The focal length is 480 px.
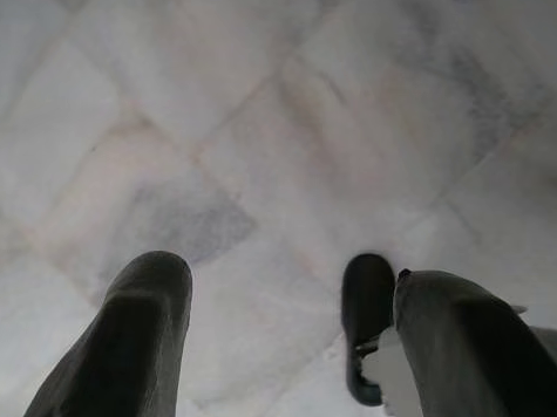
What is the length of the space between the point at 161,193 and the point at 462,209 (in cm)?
41.6

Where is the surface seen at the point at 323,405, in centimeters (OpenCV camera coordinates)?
(6.1, 27.2, 64.4)

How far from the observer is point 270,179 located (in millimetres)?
667

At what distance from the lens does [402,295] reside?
10.2 centimetres

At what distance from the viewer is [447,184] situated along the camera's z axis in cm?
65.4

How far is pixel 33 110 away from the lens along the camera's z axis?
69.6 cm

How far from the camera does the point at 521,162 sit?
65.2 cm

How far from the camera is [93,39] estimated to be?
2.281ft

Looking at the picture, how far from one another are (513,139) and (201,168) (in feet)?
1.39

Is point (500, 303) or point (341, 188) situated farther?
point (341, 188)

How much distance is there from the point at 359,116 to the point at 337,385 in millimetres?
372

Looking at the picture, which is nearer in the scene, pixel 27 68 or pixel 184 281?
pixel 184 281

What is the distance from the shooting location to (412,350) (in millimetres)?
95

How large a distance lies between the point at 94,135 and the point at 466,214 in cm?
53.4

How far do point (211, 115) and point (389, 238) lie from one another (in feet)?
0.99

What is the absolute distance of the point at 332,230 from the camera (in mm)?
658

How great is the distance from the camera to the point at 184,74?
2.239 ft

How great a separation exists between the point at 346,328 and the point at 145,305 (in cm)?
59.8

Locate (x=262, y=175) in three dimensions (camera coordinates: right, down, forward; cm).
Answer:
(-2.4, -4.6, 66.8)

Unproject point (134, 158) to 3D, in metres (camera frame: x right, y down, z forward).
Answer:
(-0.209, -0.072, 0.679)
